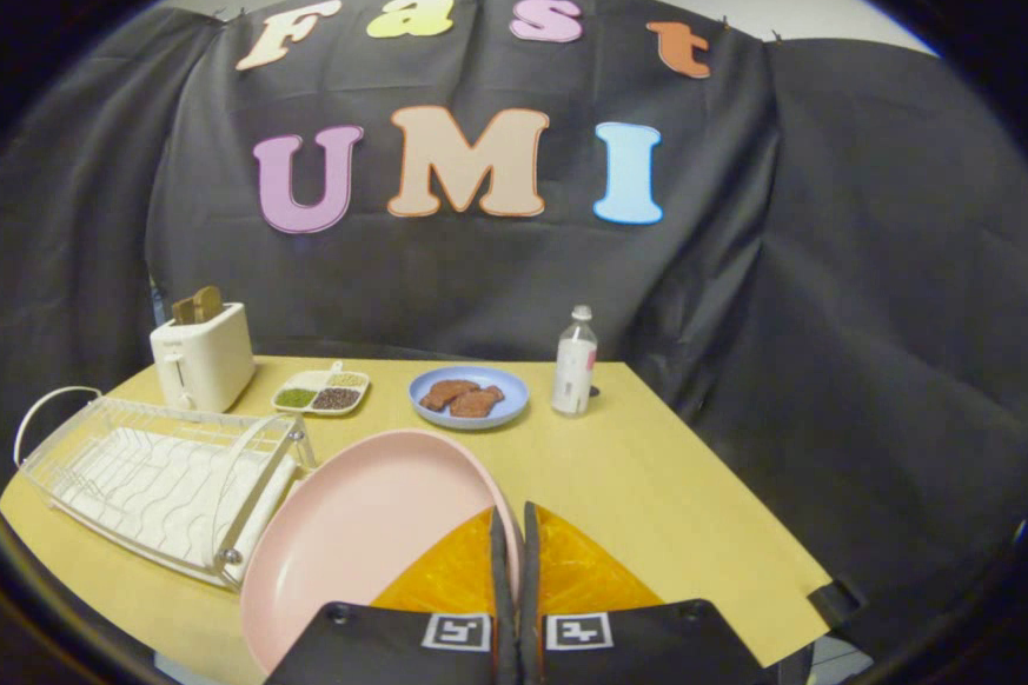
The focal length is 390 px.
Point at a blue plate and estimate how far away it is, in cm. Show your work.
Position in the image: (483, 376)
Endpoints: (410, 397), (528, 397)
Apparent size = 528 − 410 = 118 px
Actual size ≈ 20.7 cm
Depth = focal length × actual size / apparent size = 390 × 20.7 / 118 = 68.4 cm
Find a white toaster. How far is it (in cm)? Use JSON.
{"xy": [200, 352], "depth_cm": 46.1}
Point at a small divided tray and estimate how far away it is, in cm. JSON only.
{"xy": [320, 393], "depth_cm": 62.6}
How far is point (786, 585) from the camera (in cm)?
27.3
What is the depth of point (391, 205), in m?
0.783
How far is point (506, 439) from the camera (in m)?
0.574
